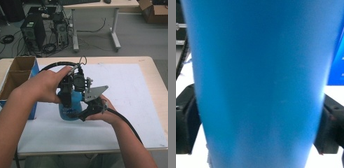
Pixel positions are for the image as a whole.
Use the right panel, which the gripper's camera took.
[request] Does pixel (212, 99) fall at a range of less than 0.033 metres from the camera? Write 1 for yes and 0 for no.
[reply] 0
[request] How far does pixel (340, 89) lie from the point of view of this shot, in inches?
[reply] Pixel (340, 89) sits about 13 inches away.
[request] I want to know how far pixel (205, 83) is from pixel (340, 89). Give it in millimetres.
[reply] It comes to 319 millimetres.
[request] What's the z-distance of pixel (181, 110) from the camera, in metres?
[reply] I'd estimate 0.07 metres.
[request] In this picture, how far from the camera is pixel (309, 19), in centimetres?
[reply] It's about 5 centimetres away.
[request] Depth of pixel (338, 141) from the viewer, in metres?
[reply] Roughly 0.08 metres from the viewpoint.
